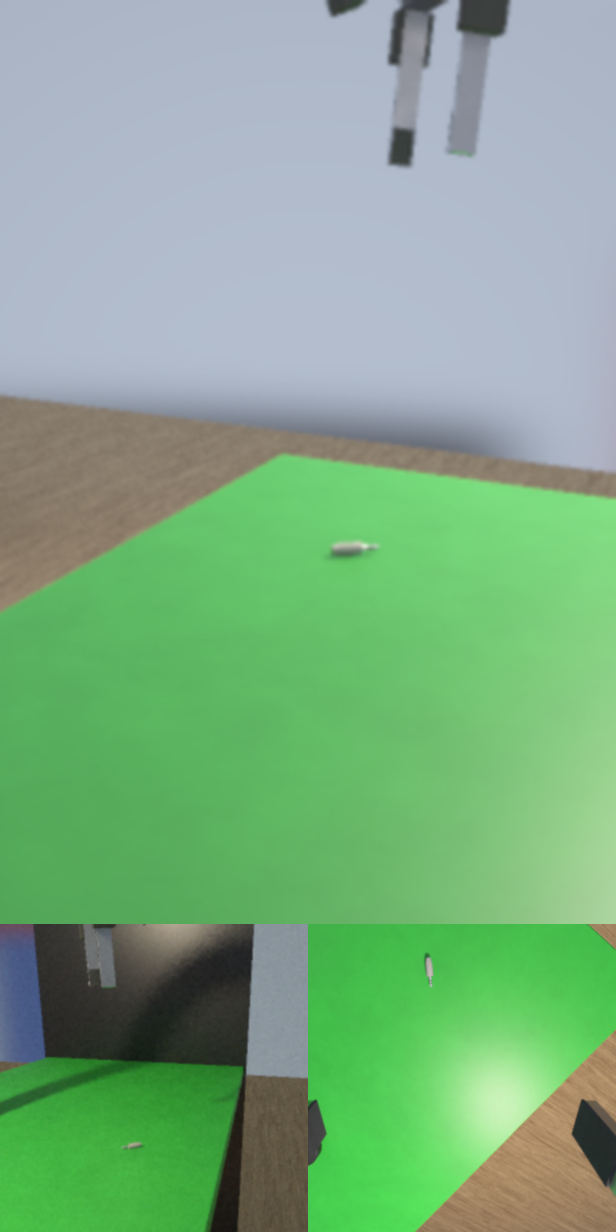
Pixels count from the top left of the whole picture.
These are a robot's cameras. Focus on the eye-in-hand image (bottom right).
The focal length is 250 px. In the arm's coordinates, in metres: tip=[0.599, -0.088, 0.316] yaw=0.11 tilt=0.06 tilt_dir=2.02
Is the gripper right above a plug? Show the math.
Plug: pixel (429, 970)
Spot straight below the gripper: (452, 1005)
Error right in the image ≈ -0.031 m
Error up in the image ≈ 0.050 m
Image right, in the arm's axes = (cos(yaw), sin(yaw)) = (cos(0.11), sin(0.11)) = (0.994, 0.110)
Image up, in the arm's axes = (-sin(yaw), cos(yaw)) = (-0.110, 0.994)
Move = error right × image right + error up × image up = -0.031 × (0.994, 0.110) + 0.050 × (-0.110, 0.994) = (-0.036, 0.046) m
Target = tip + move = (0.599, -0.088) + (-0.036, 0.046) = (0.563, -0.042) m
Distance to move = √((-0.036)² + 0.046²) = 0.058 m
Lined up (within 0.02 m)? 0.058 ≥ 0.02, so no
